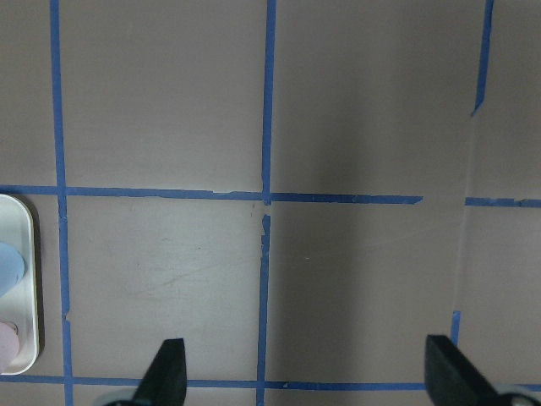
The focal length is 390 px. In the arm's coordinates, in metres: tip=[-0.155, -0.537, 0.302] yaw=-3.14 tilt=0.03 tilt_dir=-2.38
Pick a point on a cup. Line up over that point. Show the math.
Cup: at (12, 262)
Spot straight below the gripper: (279, 229)
Offset right in the image: about -0.307 m
Offset up in the image: about -0.028 m
Image right, in the arm's axes = (cos(yaw), sin(yaw)) = (cos(-3.14), sin(-3.14)) = (-1.000, -0.002)
Image up, in the arm's axes = (-sin(yaw), cos(yaw)) = (0.002, -1.000)
Move = offset right * image right + offset up * image up = -0.307 * (-1.000, -0.002) + (-0.028) * (0.002, -1.000) = (0.307, 0.029) m
New position = tip + move = (-0.155, -0.537) + (0.307, 0.029) = (0.152, -0.508) m
Distance to move = sqrt(0.307^2 + 0.029^2) = 0.308 m
Lined up before the move (within 0.02 m)? 0.308 >= 0.02, so no
